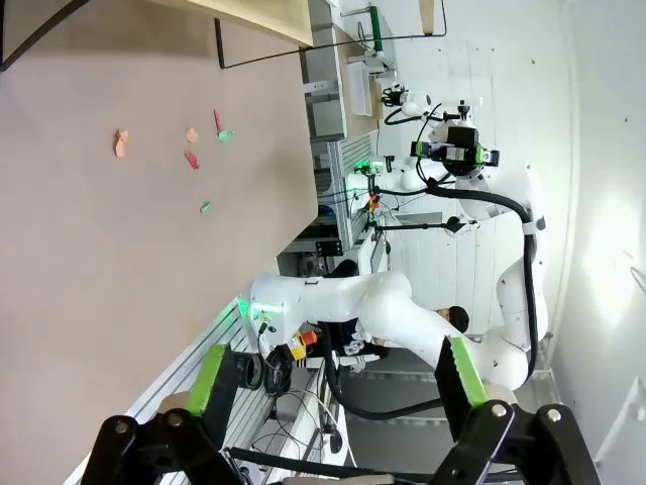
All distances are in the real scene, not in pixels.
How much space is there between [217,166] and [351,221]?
1.55m

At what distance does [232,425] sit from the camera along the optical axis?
31.88 inches

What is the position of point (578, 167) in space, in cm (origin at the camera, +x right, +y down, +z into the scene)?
(239.5, -75.4, 280.2)

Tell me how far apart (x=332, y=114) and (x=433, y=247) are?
1.69 metres

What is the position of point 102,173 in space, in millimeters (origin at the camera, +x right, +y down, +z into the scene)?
(-235, -79, 334)

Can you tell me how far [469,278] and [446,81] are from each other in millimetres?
2033

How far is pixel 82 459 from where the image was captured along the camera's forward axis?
0.900ft

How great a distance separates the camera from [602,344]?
7.915 feet

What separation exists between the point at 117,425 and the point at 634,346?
3.00 metres

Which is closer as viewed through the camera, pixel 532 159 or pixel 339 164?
pixel 339 164

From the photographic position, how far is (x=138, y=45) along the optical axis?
0.36 m

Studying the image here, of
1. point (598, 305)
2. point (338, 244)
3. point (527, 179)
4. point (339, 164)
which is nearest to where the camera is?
point (527, 179)

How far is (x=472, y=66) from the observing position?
2902 mm

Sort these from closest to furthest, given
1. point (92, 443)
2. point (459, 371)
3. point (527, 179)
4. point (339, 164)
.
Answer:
1. point (459, 371)
2. point (92, 443)
3. point (527, 179)
4. point (339, 164)

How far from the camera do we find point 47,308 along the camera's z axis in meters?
0.27

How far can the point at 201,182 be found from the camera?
0.51 metres

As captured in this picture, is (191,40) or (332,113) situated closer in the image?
(191,40)

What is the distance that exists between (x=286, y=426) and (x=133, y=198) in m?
0.81

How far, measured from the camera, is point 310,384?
3.661ft

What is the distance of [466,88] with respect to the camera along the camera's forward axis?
301.1 cm

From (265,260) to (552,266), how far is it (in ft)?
11.74

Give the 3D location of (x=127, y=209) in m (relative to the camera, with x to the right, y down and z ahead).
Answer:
(-0.223, -0.043, 0.374)

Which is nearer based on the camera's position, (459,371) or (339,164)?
(459,371)
